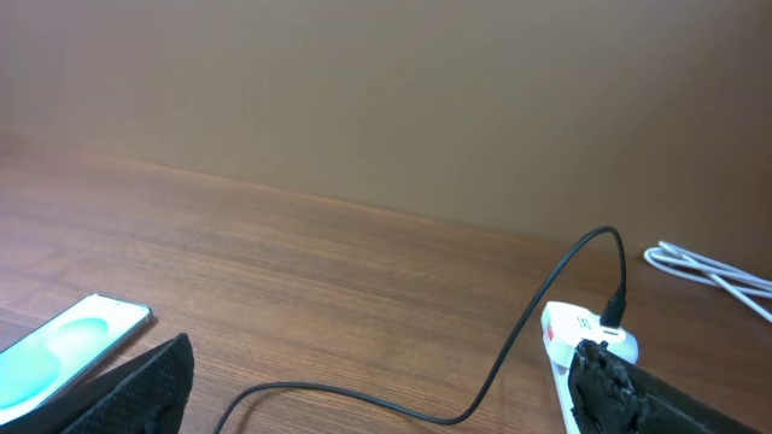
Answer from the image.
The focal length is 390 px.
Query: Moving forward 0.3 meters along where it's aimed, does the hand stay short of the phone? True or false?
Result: false
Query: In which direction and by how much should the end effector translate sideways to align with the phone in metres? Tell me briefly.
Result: Maybe 0.253 meters left.
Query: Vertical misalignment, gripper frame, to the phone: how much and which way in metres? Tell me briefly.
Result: Target offset 0.149 meters down.
